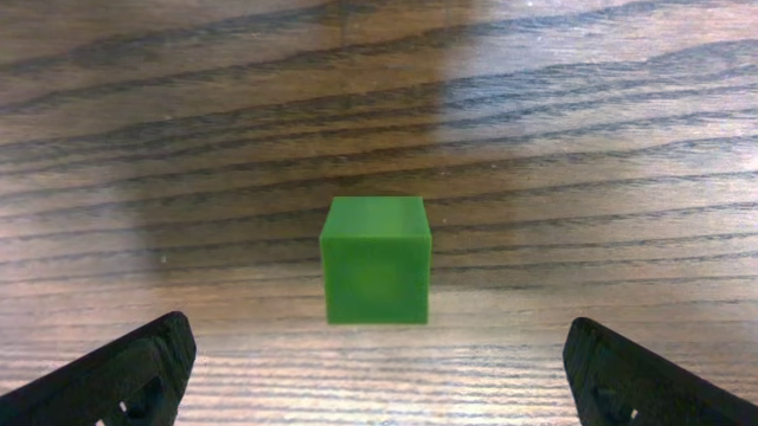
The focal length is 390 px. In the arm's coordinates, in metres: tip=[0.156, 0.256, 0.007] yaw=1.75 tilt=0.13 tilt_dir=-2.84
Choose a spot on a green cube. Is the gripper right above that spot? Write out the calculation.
Green cube: pixel (376, 276)
Going straight down, the gripper lands at: (380, 282)
Gap right in the picture: about -0.001 m
Gap up in the picture: about 0.018 m
Picture right, in the arm's axes = (cos(yaw), sin(yaw)) = (cos(1.75), sin(1.75)) = (-0.178, 0.984)
Picture up, in the arm's axes = (-sin(yaw), cos(yaw)) = (-0.984, -0.178)
Move = gap right * picture right + gap up * picture up = -0.001 * (-0.178, 0.984) + 0.018 * (-0.984, -0.178) = (-0.018, -0.004) m
New position = tip + move = (0.156, 0.256) + (-0.018, -0.004) = (0.138, 0.252) m
Distance to move = sqrt((-0.018)^2 + (-0.004)^2) = 0.018 m
Lined up (within 0.02 m)? 0.018 < 0.02, so yes
